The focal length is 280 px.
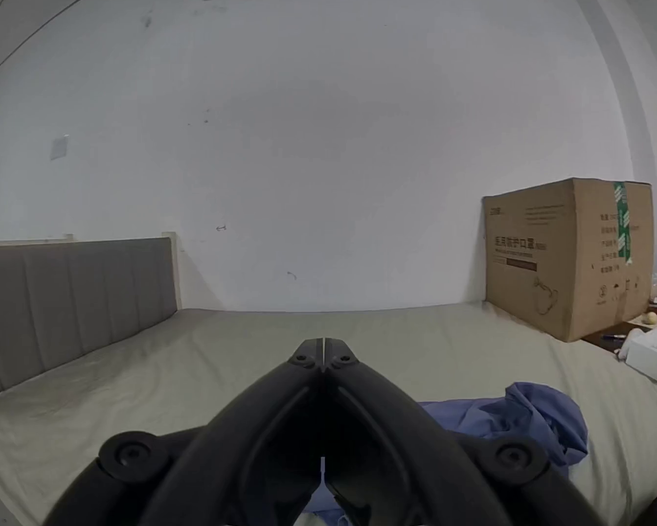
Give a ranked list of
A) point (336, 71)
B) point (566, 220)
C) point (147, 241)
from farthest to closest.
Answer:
point (336, 71) > point (147, 241) > point (566, 220)

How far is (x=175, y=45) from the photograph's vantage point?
113.0 centimetres

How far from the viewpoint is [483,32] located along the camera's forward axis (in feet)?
3.44

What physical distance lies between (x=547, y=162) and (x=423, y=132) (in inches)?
29.49

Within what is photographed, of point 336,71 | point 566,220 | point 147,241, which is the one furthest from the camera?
point 336,71

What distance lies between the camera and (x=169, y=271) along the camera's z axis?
118.2cm

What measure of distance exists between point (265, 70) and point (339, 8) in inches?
22.68

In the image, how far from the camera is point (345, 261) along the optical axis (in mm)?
1250

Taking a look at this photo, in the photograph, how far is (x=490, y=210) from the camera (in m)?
1.13

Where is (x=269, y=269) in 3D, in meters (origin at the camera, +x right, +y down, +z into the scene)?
(-0.270, 0.033, 1.269)

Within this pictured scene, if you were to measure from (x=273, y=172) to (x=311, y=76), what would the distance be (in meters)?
0.53

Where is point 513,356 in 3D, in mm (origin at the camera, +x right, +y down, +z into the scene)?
(508, 277, 642)

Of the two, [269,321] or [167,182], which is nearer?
[269,321]

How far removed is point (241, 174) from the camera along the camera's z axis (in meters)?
1.22

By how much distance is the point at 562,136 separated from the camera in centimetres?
110.6

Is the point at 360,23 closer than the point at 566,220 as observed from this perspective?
No

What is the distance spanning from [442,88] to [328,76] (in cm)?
58.0

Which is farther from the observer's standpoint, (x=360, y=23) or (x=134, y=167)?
(x=134, y=167)

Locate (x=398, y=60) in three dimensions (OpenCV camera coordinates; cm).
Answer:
(36.4, -99.9, 111.1)

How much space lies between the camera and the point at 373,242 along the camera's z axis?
1234 mm

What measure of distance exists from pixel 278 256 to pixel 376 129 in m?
0.74

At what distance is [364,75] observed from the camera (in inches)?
44.53

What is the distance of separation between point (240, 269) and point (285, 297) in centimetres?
24.9
